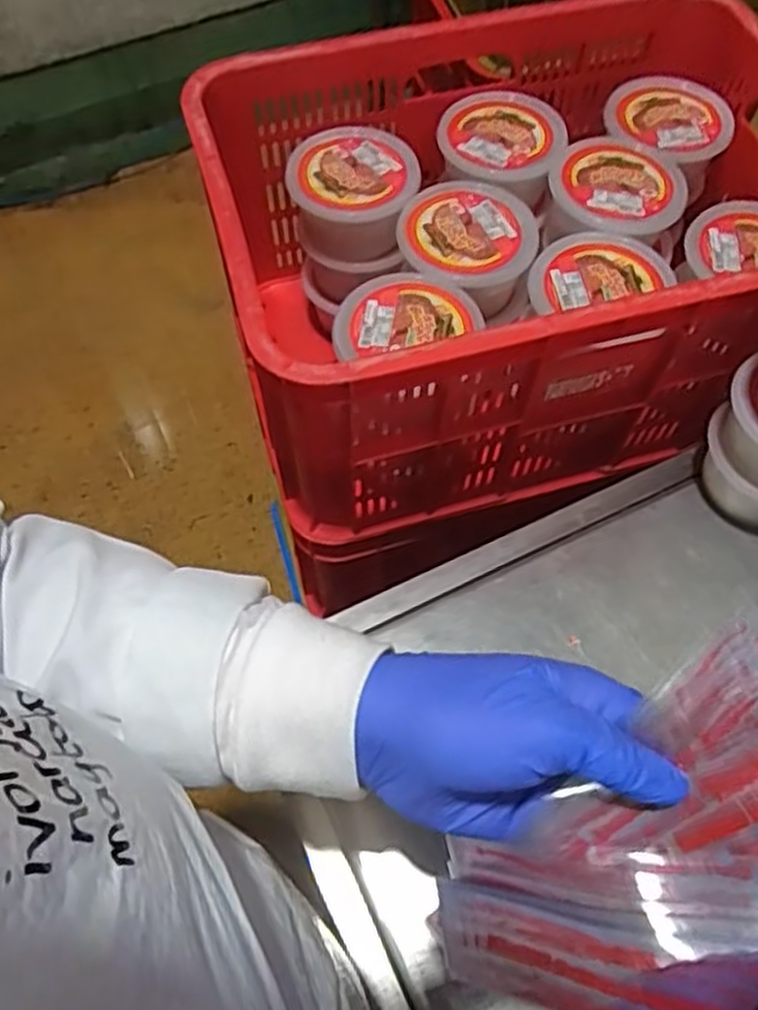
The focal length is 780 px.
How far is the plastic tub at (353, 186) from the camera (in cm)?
71.6
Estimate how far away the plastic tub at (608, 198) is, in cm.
70.5
